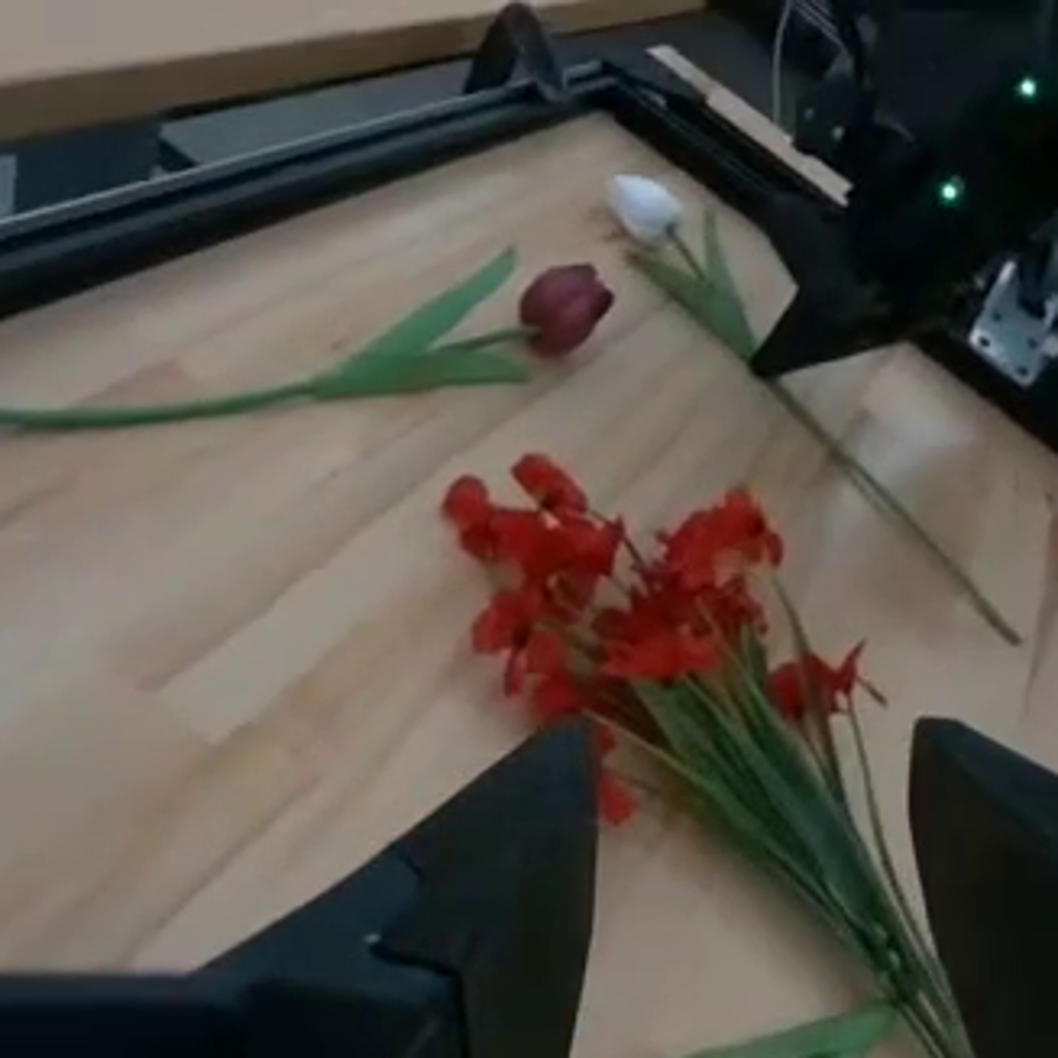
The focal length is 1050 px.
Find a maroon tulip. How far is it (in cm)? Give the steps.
Pixel: (564, 308)
Edge pixels: (527, 342), (598, 272)
Size in pixels = √((598 − 527)² + (342 − 272)²) = 100 px
Physical size ≈ 4.5 cm
Depth = focal length × physical size ÷ size in pixels = 1050 × 4.5 ÷ 100 = 47.2 cm
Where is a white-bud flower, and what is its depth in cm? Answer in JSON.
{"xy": [642, 198], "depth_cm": 59.7}
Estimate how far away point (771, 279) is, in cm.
64.8
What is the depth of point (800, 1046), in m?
0.308
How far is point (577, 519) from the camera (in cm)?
36.7
